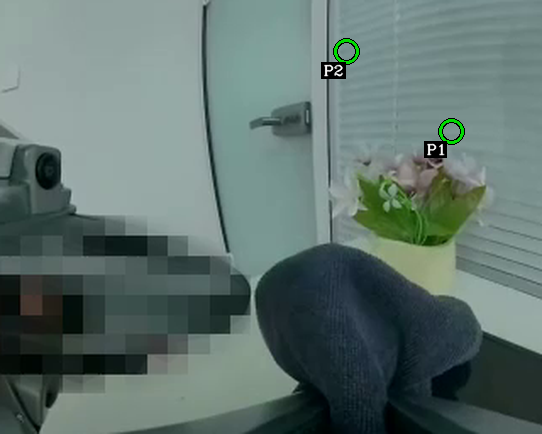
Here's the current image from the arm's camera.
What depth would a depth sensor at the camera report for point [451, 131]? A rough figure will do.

about 0.33 m

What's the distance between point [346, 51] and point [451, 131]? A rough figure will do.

about 0.29 m

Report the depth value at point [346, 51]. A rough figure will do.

about 0.49 m

